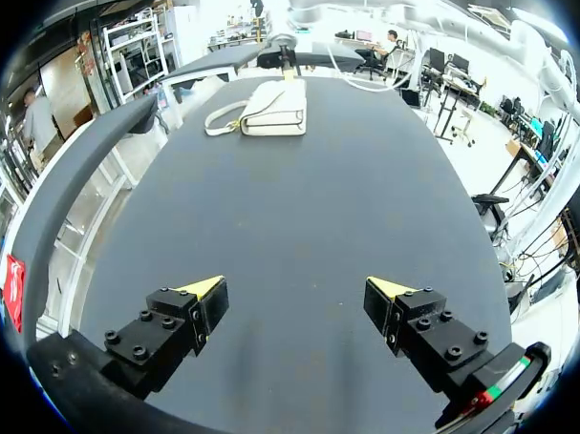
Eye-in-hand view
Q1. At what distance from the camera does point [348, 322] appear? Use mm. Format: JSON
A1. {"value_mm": 196}

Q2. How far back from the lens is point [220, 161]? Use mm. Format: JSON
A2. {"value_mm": 366}

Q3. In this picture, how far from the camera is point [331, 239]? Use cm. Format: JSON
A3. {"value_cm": 25.9}

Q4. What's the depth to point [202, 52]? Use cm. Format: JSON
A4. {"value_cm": 342.6}

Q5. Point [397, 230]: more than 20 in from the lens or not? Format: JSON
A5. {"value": false}

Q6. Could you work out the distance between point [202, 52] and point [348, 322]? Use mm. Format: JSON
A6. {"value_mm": 5756}

